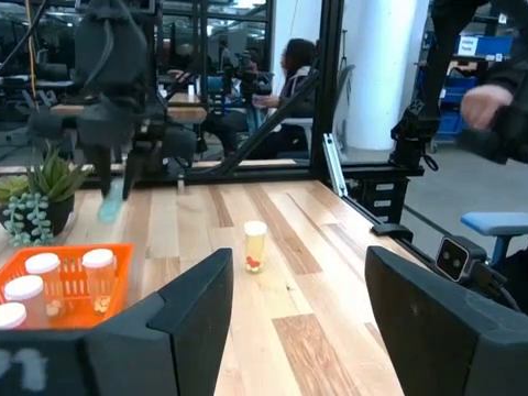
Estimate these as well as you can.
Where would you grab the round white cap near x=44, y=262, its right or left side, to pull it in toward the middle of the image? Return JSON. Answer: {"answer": "right"}
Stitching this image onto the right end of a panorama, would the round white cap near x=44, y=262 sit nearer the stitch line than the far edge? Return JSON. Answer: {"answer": "yes"}
